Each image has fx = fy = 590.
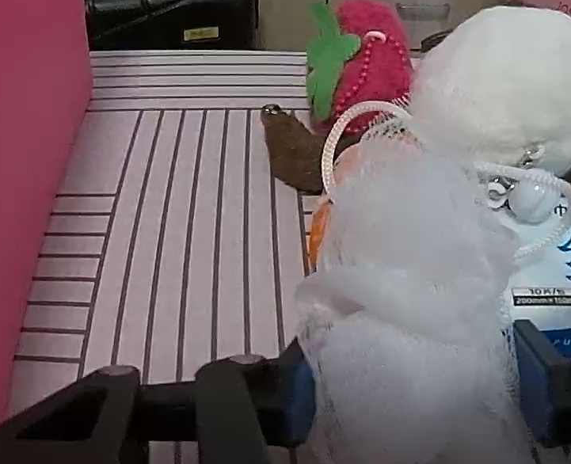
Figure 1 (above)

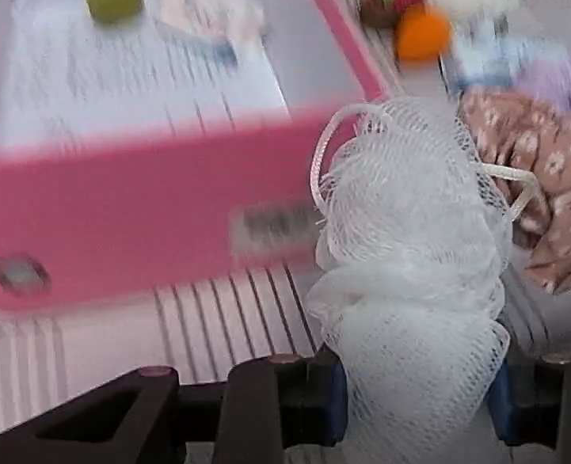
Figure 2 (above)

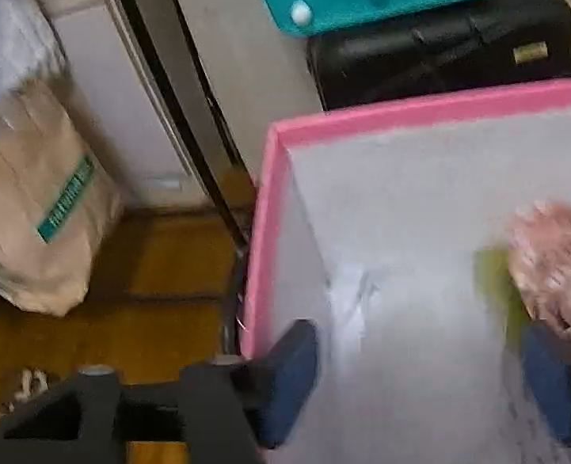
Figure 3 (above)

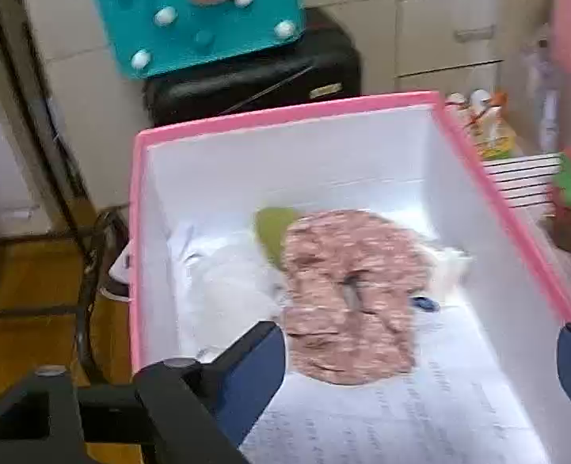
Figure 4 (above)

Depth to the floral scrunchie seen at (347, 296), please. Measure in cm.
36.6
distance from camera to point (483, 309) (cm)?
36.6
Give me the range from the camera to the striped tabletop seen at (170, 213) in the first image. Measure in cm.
21.7
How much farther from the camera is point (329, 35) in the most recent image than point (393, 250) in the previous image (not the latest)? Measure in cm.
68.7
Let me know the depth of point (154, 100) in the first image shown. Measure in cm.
27.4
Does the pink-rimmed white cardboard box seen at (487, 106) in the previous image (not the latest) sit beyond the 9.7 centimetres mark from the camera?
yes
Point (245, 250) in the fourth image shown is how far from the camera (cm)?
43.9
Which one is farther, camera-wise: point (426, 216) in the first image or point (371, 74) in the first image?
point (371, 74) in the first image
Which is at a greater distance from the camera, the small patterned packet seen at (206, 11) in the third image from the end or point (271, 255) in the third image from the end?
small patterned packet seen at (206, 11) in the third image from the end
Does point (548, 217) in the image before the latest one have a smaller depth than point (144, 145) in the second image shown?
yes
